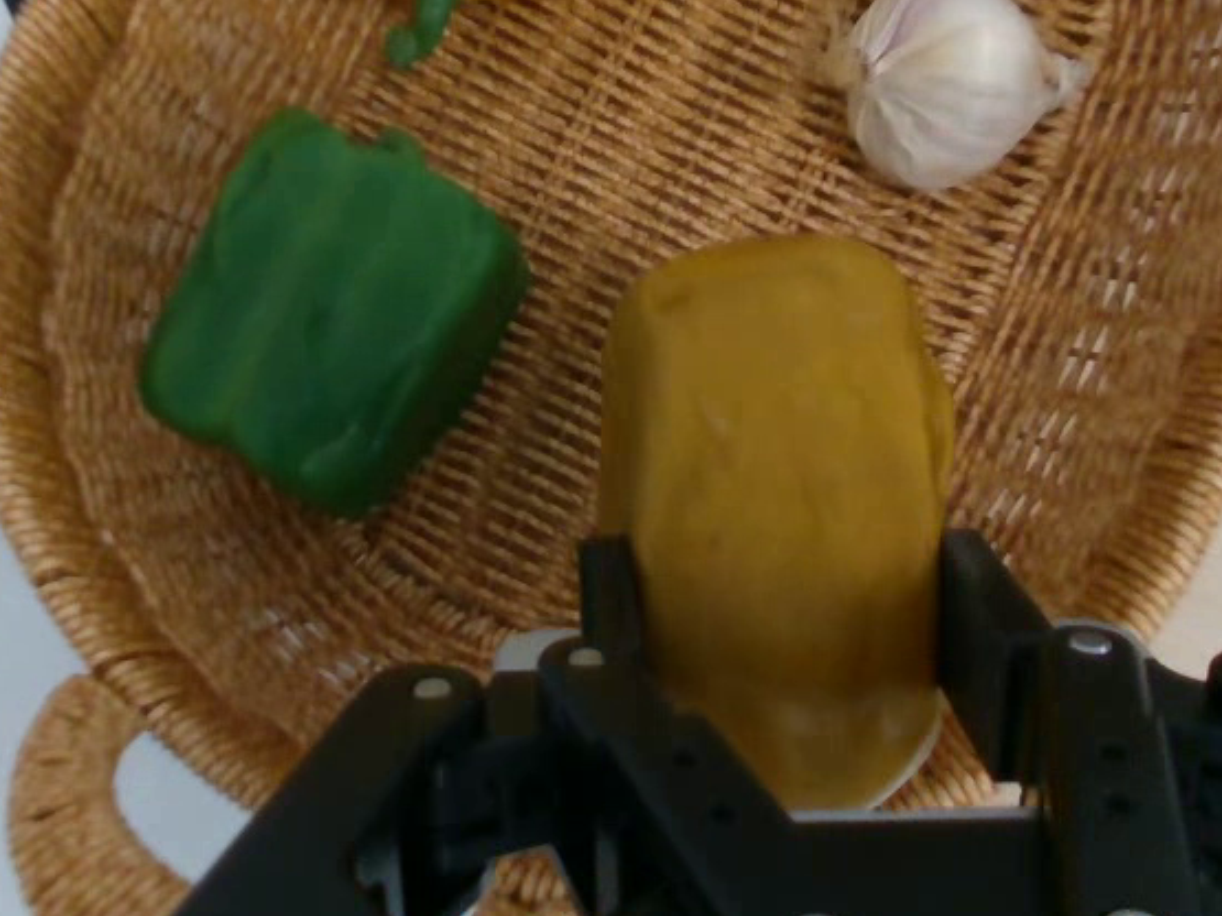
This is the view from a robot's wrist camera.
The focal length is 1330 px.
What's the as-the-crow-flies distance from the garlic @ (945,69) to the green pepper @ (326,311)? A rough figure will do. Don't use digits.
six inches
The green pepper @ (326,311) width? A rough figure will do. Don't use digits.
three inches
What's the distance to the garlic @ (945,69) from the camera position? A rough figure will do. Don't use digits.
twelve inches
